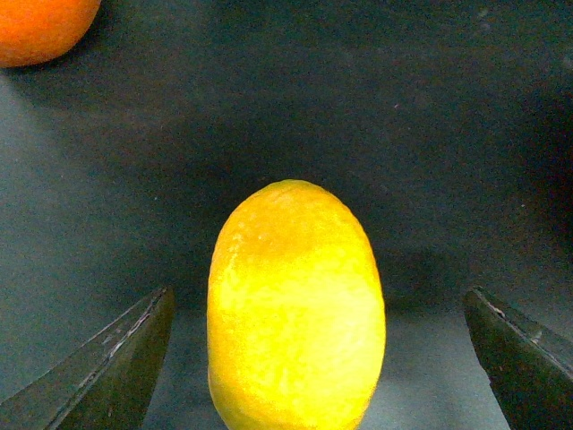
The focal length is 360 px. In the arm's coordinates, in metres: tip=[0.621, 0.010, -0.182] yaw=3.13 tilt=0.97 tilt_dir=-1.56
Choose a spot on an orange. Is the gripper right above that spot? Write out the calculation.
Orange: pixel (40, 27)
Spot straight below the gripper: (314, 299)
Offset right in the picture ≈ -0.112 m
Offset up in the picture ≈ 0.111 m
Picture right, in the arm's axes = (cos(yaw), sin(yaw)) = (cos(3.13), sin(3.13)) = (-1.000, 0.012)
Picture up, in the arm's axes = (-sin(yaw), cos(yaw)) = (-0.012, -1.000)
Move = offset right · picture right + offset up · picture up = -0.112 · (-1.000, 0.012) + 0.111 · (-0.012, -1.000) = (0.111, -0.112) m
Goal = tip + move = (0.621, 0.010) + (0.111, -0.112) = (0.732, -0.102) m
Length of the move = √(0.111² + (-0.112)²) = 0.158 m
Lined up (within 0.02 m)? 0.158 ≥ 0.02, so no
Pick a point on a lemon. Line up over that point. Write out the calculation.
Lemon: pixel (295, 309)
Spot straight below the gripper: (314, 299)
Offset right in the picture ≈ -0.005 m
Offset up in the picture ≈ -0.006 m
Picture right, in the arm's axes = (cos(yaw), sin(yaw)) = (cos(3.13), sin(3.13)) = (-1.000, 0.012)
Picture up, in the arm's axes = (-sin(yaw), cos(yaw)) = (-0.012, -1.000)
Move = offset right · picture right + offset up · picture up = -0.005 · (-1.000, 0.012) + (-0.006) · (-0.012, -1.000) = (0.005, 0.006) m
Goal = tip + move = (0.621, 0.010) + (0.005, 0.006) = (0.626, 0.016) m
Length of the move = √(0.005² + 0.006²) = 0.008 m
Lined up before moving (within 0.02 m)? 0.008 < 0.02, so yes
